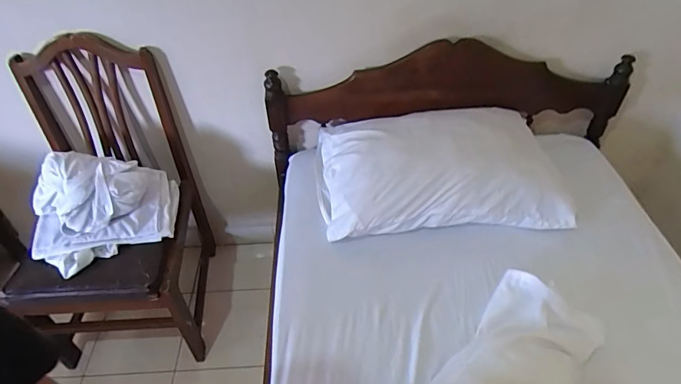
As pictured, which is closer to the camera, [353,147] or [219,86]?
[353,147]

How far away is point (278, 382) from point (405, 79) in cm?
87.9

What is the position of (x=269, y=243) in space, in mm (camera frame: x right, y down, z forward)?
(-304, 219, 1863)

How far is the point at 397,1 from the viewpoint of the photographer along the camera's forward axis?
112.5 centimetres

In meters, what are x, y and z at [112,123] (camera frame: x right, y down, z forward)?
(-0.763, -0.229, 1.451)

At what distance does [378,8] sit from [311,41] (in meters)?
0.242

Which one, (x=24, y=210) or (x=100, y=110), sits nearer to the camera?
(x=100, y=110)

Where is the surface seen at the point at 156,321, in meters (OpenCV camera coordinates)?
(-0.564, 0.397, 1.334)

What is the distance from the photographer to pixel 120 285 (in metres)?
1.210

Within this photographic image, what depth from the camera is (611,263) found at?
3.705 feet

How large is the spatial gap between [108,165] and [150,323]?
49.3 centimetres

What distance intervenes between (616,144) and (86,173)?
180.0 centimetres

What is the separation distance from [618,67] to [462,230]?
2.347ft

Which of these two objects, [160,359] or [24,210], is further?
[24,210]

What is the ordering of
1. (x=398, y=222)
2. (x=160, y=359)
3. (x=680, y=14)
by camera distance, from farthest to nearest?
(x=160, y=359) > (x=680, y=14) > (x=398, y=222)

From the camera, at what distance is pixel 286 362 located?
37.22 inches

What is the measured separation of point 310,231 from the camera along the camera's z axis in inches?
51.12

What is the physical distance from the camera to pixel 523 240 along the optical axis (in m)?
1.171

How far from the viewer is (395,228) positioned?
1.140 meters

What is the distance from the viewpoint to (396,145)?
117.0 cm

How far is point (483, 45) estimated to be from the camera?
1.265m

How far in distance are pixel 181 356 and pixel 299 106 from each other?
96.1 cm

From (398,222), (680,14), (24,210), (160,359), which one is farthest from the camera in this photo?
(24,210)
